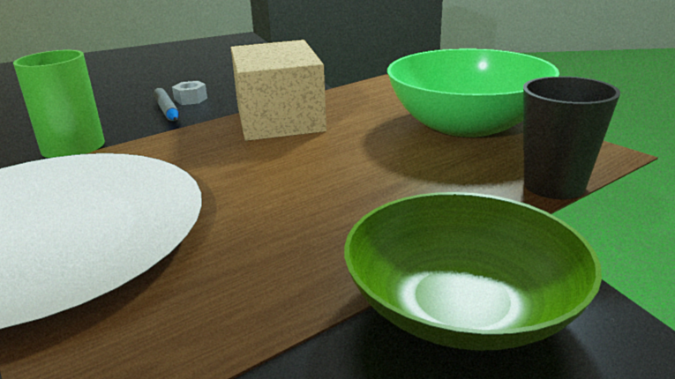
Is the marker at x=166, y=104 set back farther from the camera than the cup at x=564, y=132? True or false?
True
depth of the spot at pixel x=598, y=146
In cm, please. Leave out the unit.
45.9
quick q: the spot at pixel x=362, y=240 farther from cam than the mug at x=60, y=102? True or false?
False
